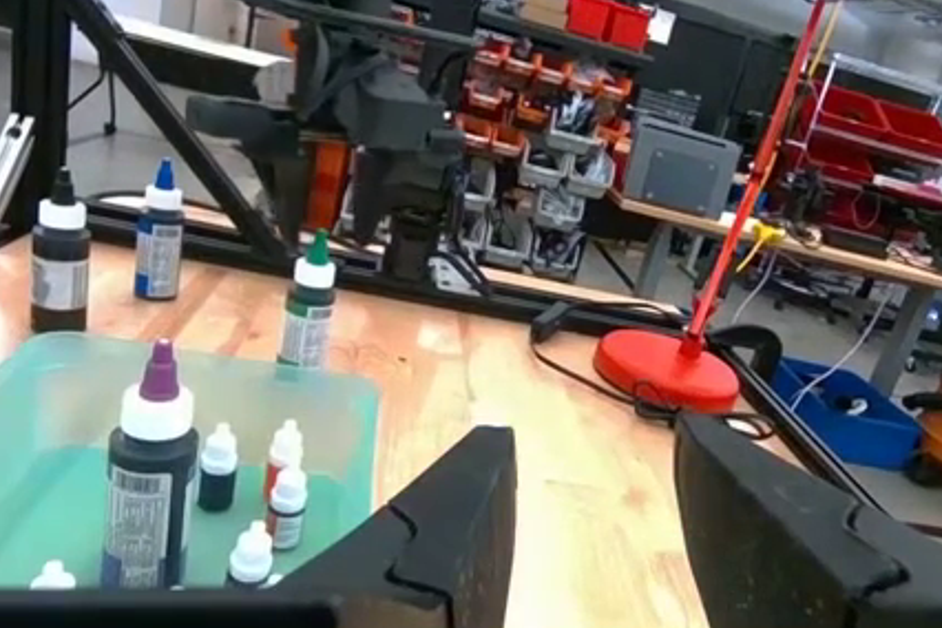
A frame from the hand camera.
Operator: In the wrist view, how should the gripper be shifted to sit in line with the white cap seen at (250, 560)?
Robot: 13.3 cm left, 15.3 cm down.
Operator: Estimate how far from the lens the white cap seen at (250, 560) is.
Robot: 31.2 cm.
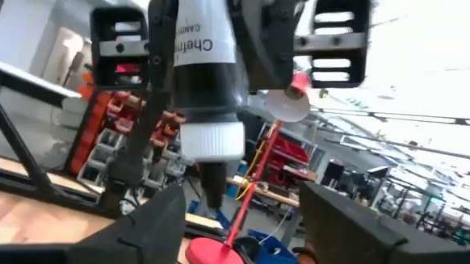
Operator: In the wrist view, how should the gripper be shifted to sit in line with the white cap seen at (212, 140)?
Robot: 1.3 cm left, 2.2 cm up.
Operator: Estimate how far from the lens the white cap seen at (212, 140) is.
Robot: 10.1 cm.
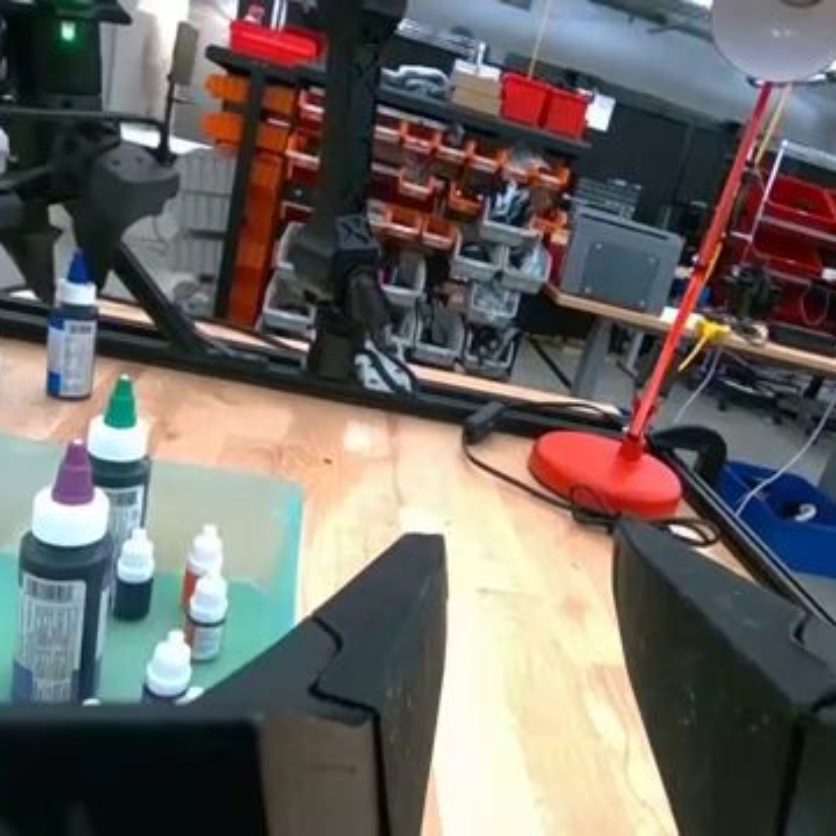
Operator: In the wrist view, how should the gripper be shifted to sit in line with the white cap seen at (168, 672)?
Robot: 13.3 cm left, 15.2 cm down.
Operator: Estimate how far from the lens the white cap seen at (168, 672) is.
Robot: 31.2 cm.
